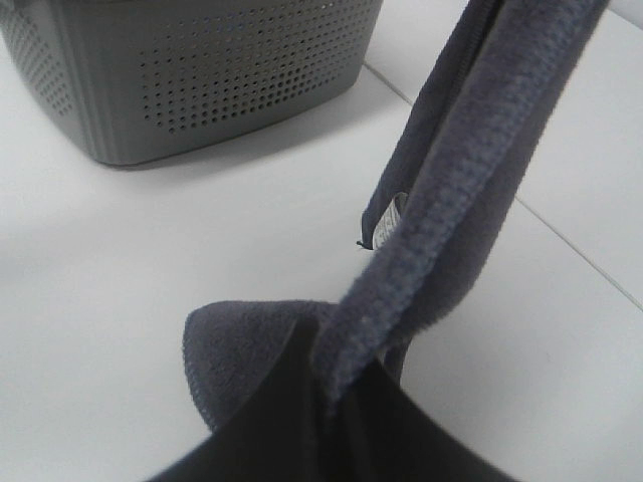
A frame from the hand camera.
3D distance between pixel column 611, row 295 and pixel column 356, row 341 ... 43 cm.
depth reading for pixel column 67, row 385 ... 30 cm.
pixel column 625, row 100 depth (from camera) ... 64 cm.
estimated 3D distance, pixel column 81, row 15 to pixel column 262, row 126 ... 20 cm.
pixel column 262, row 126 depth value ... 46 cm.
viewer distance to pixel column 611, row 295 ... 45 cm.
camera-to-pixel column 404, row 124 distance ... 51 cm.
